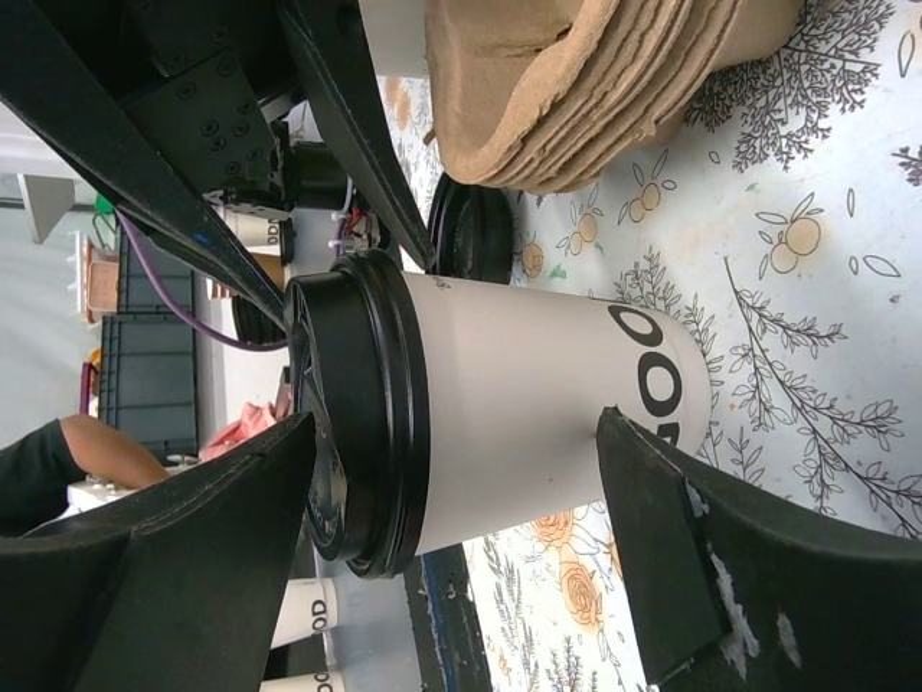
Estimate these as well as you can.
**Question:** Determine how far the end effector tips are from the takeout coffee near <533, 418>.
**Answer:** 2.1cm, roughly.

